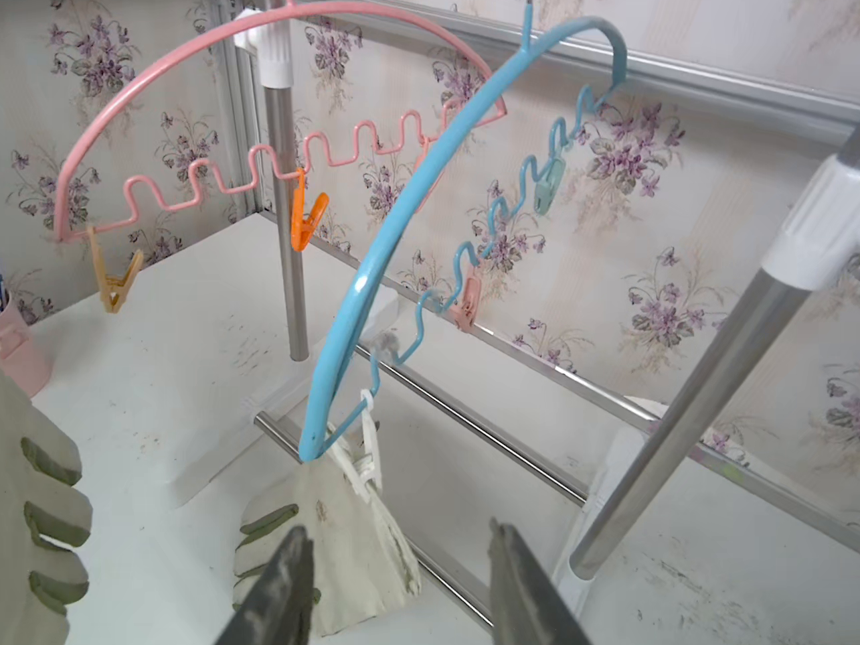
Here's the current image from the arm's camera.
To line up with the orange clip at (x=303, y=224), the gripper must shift left.
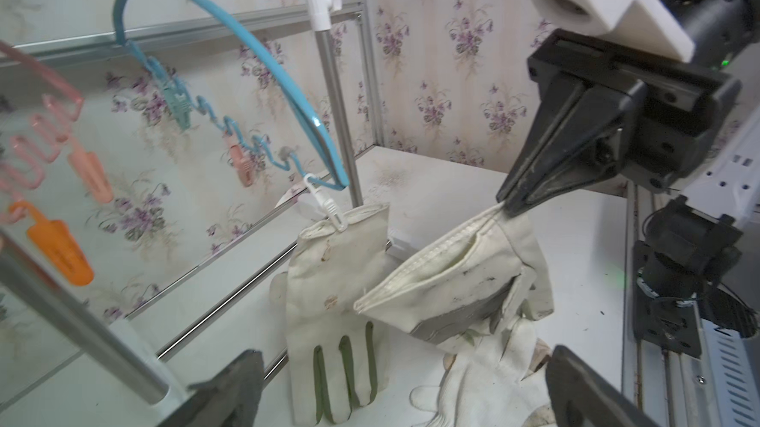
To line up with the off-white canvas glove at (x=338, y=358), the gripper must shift left.
